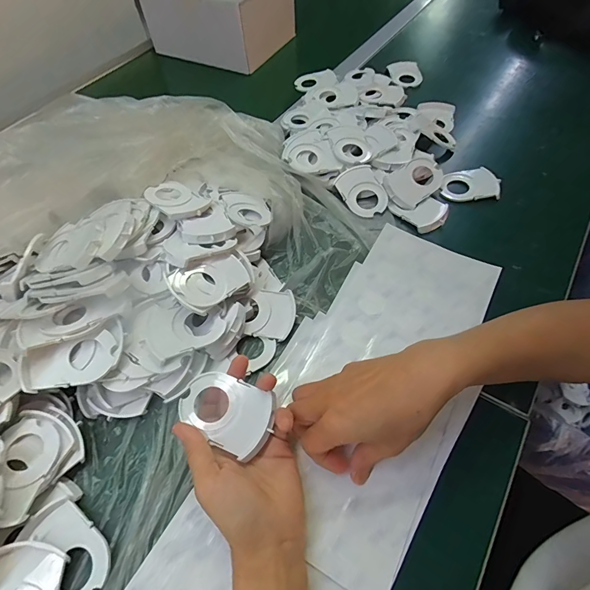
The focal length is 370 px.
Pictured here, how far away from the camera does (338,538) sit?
0.290 meters

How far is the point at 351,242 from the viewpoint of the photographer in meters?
0.452

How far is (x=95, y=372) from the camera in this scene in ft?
1.099

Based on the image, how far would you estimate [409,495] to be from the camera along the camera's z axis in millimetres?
304

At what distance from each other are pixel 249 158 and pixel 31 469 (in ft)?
1.367

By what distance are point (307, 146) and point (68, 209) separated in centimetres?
32.1

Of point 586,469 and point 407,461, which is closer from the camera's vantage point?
point 407,461

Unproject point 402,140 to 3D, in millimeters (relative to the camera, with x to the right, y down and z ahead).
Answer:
(155, -222, 534)

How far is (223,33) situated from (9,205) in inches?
20.26

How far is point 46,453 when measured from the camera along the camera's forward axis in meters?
0.319

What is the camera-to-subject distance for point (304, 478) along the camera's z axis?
0.316 metres

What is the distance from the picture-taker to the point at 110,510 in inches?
12.36

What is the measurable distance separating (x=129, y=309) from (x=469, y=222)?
42.0 cm

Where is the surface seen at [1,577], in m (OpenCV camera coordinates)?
(-0.223, 0.215, 0.281)

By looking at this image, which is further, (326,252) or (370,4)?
(370,4)

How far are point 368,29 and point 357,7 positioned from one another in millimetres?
62

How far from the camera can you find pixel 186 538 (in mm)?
296

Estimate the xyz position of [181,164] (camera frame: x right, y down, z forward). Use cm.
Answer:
(-15.4, -17.7, 50.4)

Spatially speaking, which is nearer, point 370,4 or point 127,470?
point 127,470

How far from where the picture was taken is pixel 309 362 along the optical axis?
1.241ft

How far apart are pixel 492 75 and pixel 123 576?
0.860 meters

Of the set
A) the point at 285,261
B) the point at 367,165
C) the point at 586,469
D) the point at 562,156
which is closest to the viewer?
the point at 285,261

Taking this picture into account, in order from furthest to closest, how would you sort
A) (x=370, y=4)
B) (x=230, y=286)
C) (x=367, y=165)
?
(x=370, y=4) > (x=367, y=165) > (x=230, y=286)
